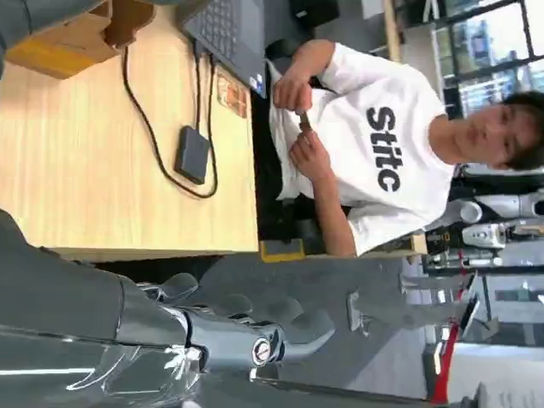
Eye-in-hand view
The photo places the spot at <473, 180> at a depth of 1869 millimeters.
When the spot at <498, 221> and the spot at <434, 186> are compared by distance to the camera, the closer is the spot at <434, 186>.
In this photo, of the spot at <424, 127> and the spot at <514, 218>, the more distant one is the spot at <514, 218>.
